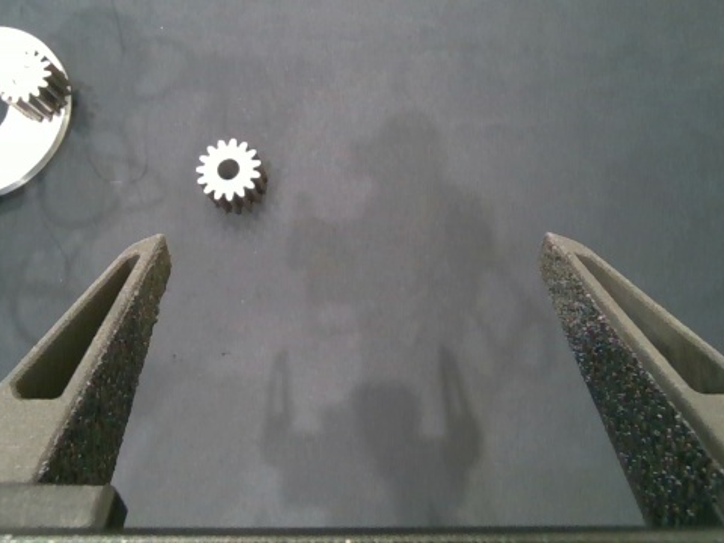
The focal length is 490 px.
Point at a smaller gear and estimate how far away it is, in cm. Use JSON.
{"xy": [233, 180], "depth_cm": 31.1}
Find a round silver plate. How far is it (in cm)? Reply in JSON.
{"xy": [11, 153], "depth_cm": 34.8}
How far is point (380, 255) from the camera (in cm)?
31.9
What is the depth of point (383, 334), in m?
0.31
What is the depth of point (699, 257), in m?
0.30
